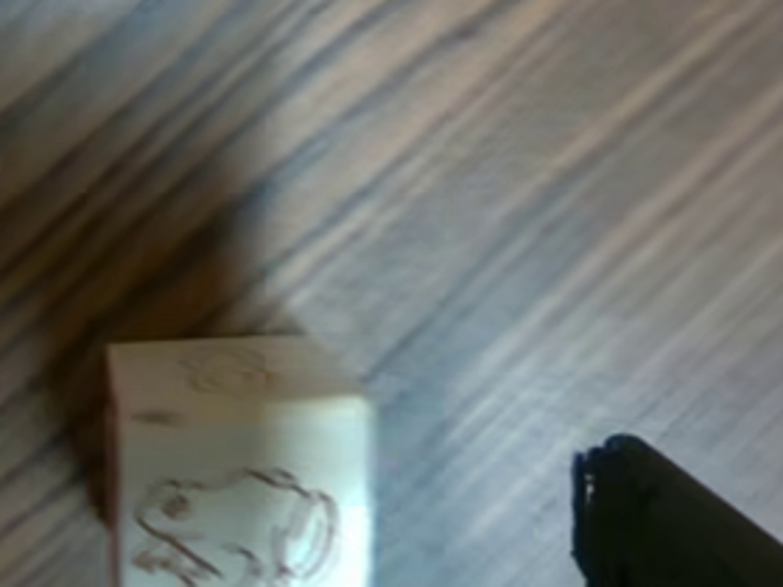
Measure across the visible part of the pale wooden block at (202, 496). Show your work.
Actual size ≈ 3.1 cm
Edges: (108, 500), (371, 489)
Apparent size = sqrt((371 - 108)^2 + (500 - 489)^2) = 263 px
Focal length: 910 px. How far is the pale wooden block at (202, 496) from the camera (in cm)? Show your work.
Distance from the camera = focal length * actual size / apparent size = 910 * 3.1 / 263 = 10.7 cm
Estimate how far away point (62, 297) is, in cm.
13.1
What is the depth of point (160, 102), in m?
0.131
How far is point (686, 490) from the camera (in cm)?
7.8
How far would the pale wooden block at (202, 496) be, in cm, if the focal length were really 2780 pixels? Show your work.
Distance from the camera = focal length * actual size / apparent size = 2780 * 3.1 / 263 = 32.8 cm
